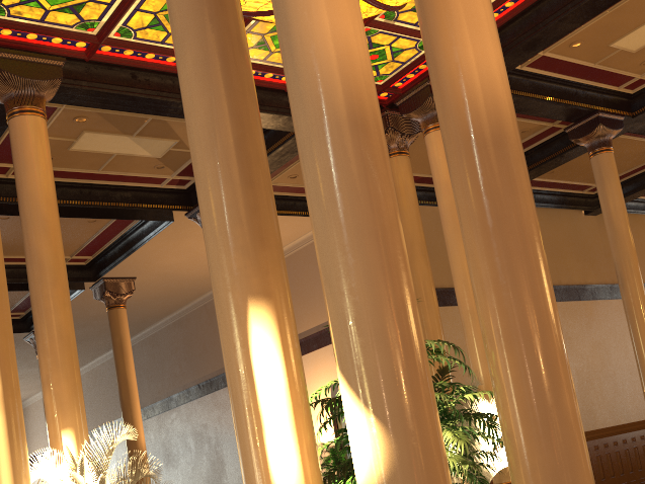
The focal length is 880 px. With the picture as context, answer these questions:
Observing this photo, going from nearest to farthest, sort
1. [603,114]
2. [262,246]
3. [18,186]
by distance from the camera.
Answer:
[262,246], [18,186], [603,114]

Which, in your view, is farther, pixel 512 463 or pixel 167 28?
pixel 167 28

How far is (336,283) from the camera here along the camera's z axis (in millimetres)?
3303

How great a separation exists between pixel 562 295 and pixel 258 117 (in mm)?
14368

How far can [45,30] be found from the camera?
9155 mm

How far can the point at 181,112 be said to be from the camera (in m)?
10.8

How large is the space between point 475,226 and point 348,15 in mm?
1035

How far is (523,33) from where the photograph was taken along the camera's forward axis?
412 inches

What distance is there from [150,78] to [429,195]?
23.3 feet

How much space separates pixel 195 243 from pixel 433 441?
14.5m

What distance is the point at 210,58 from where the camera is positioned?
13.9 ft

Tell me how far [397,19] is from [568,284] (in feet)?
30.9

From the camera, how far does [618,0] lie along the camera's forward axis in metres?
9.90

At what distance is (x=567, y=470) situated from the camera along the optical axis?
138 inches

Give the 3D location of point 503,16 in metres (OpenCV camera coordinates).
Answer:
(2.09, -2.59, 10.41)

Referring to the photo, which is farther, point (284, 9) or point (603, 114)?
point (603, 114)

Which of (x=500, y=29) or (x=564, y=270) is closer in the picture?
(x=500, y=29)

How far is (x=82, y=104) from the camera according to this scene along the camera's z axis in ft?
33.4

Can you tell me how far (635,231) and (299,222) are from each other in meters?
8.05

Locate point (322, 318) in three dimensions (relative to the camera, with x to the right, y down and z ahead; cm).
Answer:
(5, 153, 1759)

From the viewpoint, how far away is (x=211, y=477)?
21.2 m

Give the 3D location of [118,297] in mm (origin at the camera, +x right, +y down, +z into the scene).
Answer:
(-3790, 1070, 17003)

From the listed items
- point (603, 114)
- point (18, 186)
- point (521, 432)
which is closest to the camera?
point (521, 432)
